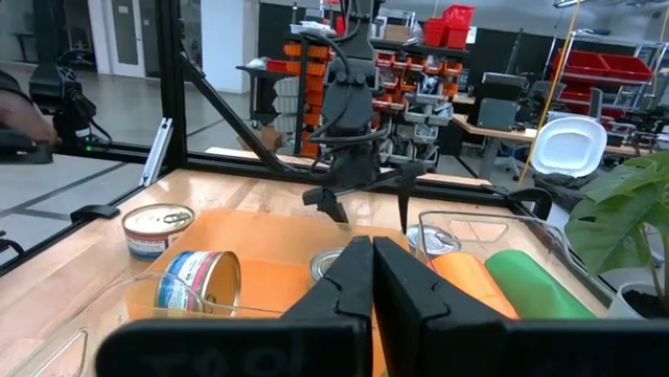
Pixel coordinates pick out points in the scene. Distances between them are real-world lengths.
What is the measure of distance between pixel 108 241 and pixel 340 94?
355mm

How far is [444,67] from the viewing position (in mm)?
1941

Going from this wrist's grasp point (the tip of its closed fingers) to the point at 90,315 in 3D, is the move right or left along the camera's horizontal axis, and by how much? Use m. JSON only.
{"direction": "left", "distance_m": 0.245}

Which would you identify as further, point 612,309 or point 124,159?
point 124,159

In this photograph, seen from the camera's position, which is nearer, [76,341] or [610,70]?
[76,341]

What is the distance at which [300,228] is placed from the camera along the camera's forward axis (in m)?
0.45

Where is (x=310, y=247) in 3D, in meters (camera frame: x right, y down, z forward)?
(-0.027, 0.075, 0.444)

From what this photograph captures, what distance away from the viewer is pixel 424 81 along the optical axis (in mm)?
1953

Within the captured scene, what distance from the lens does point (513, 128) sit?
216.8 centimetres

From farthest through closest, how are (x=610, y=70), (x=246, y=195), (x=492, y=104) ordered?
(x=610, y=70)
(x=492, y=104)
(x=246, y=195)

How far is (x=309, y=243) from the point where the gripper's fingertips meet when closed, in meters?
0.34

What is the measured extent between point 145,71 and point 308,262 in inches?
163.94

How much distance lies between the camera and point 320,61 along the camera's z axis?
2177 millimetres

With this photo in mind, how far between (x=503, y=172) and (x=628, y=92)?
1700 millimetres

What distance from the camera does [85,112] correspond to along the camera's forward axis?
650mm

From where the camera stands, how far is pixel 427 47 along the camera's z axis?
1940 mm

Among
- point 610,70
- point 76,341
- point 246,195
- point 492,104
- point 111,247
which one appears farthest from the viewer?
point 610,70

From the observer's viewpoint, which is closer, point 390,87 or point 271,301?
point 271,301

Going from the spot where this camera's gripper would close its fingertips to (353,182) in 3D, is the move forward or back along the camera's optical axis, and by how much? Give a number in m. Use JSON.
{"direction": "forward", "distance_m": 0.325}

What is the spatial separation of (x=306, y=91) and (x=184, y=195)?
1.83 meters

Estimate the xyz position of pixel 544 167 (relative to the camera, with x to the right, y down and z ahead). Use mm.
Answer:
(1234, -134, 1953)

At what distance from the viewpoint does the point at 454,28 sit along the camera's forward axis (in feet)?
6.40

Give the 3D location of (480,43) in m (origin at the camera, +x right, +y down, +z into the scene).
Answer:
(1.540, -1.518, 3.487)

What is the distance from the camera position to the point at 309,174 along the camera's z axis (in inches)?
27.91

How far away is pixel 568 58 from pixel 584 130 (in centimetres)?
227.0

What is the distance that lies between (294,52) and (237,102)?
63.10 inches

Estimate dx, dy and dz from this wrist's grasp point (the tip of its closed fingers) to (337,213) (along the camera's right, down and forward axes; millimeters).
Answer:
(-3, 15, 391)
